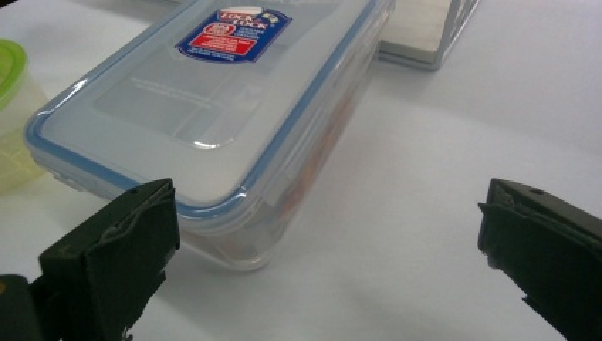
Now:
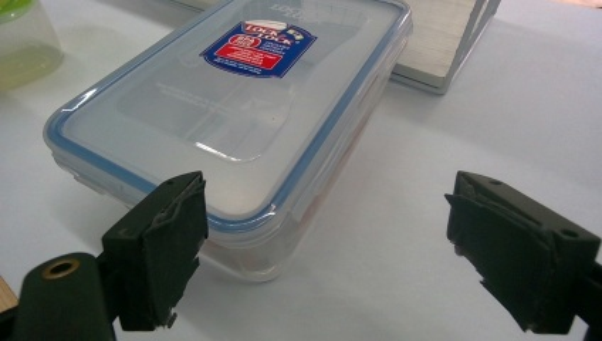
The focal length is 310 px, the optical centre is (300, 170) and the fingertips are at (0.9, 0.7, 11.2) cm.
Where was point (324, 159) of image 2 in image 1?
[297, 140]
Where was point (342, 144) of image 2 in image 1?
[318, 123]
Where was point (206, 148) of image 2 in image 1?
[180, 138]
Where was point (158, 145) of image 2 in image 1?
[133, 139]
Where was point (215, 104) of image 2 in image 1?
[187, 93]
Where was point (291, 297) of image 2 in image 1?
[280, 284]
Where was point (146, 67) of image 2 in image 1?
[123, 63]
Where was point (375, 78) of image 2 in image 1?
[353, 55]
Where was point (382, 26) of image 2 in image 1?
[361, 1]
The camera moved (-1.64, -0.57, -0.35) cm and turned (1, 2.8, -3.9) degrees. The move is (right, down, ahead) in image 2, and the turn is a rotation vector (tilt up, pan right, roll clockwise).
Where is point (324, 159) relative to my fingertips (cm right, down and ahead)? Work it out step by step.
Same point in image 1: (297, 140)
Lens distortion: small
With the camera's turn undone = (297, 140) rotated by (-1, -2.8, 3.9) degrees = (284, 145)
Shift in x = 284 - 324 = -40 px
Pixels from centre = 284 - 300 = -16 px
Depth = (focal length * move right - pixels from centre * move ahead) / shift = (310 * (-1.64) - (-16) * (-0.35)) / (-40) = (-508.4 - 5.6) / (-40) = -514 / (-40) = 12.8 cm
Right of the camera = (x - centre x) * depth / focal length = (324 - 300) * 12.8 / 310 = 1.0 cm
Down from the camera = (y - centre y) * depth / focal length = (159 - 170) * 12.8 / 310 = -0.5 cm
From the fingertips = (right, down, depth) - fingertips = (1.0, -0.5, 12.8) - (0.9, 0.7, 11.2) = (0.1, -1.2, 1.6) cm
Between the fingers? no
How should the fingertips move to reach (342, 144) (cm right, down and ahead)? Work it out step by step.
Same point in image 1: (318, 123)
Lens distortion: small
With the camera's turn undone = (318, 123) rotated by (-1, -2.8, 3.9) degrees = (306, 129)
Shift in x = 306 - 342 = -36 px
Pixels from centre = 306 - 300 = 6 px
Depth = (focal length * move right - pixels from centre * move ahead) / shift = (310 * (-1.64) - 6 * (-0.35)) / (-36) = (-508.4 - (-2.1)) / (-36) = -506.3 / (-36) = 14.1 cm
Right of the camera = (x - centre x) * depth / focal length = (342 - 300) * 14.1 / 310 = 1.9 cm
Down from the camera = (y - centre y) * depth / focal length = (144 - 170) * 14.1 / 310 = -1.2 cm
From the fingertips = (right, down, depth) - fingertips = (1.9, -1.2, 14.1) - (0.9, 0.7, 11.2) = (1.0, -1.9, 2.9) cm
Between the fingers? no
